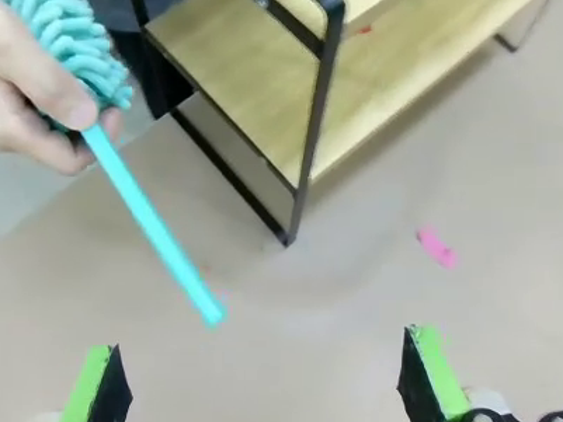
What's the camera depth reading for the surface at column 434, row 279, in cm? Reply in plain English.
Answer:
From the viewpoint of this photo, the surface at column 434, row 279 is 51.4 cm away.
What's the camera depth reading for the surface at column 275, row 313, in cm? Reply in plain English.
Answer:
From the viewpoint of this photo, the surface at column 275, row 313 is 49.9 cm away.
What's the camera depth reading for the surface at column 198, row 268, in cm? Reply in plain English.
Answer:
From the viewpoint of this photo, the surface at column 198, row 268 is 51.0 cm away.
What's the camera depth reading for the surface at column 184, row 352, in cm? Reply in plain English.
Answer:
From the viewpoint of this photo, the surface at column 184, row 352 is 48.4 cm away.
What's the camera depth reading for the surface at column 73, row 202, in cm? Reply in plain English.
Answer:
From the viewpoint of this photo, the surface at column 73, row 202 is 52.7 cm away.
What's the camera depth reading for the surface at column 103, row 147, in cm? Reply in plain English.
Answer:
From the viewpoint of this photo, the surface at column 103, row 147 is 26.0 cm away.
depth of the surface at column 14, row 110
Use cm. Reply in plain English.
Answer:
The camera is separated from the surface at column 14, row 110 by 23.9 cm.
